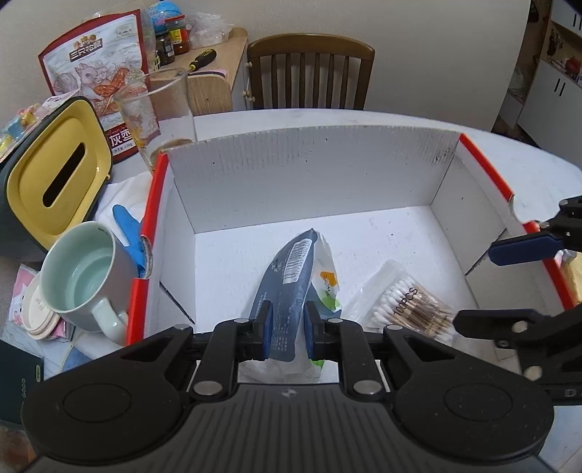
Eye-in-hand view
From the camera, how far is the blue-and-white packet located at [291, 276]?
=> 7 inches
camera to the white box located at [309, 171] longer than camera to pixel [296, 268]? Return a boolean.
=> true
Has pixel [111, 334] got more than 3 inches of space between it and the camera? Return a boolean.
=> true
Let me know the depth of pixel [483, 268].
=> 8 inches
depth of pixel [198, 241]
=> 11 inches
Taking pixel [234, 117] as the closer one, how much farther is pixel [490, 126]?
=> 26 inches
